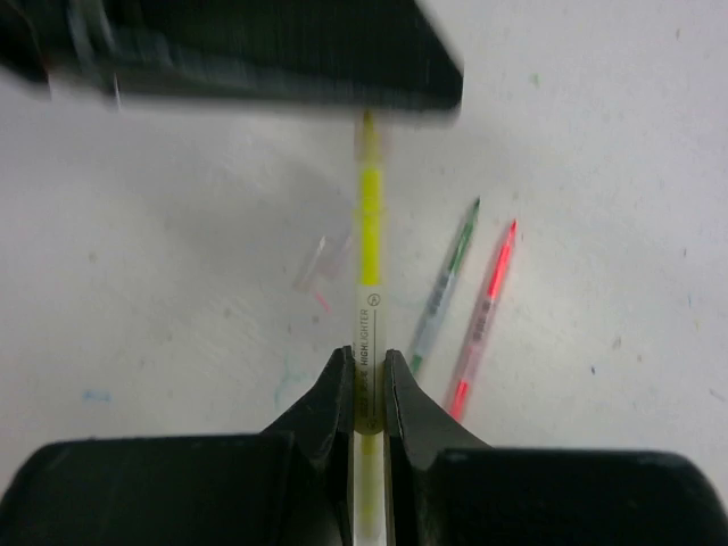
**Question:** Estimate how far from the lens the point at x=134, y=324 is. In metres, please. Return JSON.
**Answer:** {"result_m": 0.253}

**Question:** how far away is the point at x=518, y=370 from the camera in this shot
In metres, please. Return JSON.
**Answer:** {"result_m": 0.250}

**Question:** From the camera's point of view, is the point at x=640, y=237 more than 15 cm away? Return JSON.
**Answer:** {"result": true}

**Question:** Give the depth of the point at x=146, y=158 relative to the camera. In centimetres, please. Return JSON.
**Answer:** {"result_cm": 25.9}

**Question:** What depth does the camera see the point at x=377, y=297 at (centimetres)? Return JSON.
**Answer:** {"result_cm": 12.5}

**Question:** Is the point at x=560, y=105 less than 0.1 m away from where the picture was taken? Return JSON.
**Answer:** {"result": false}

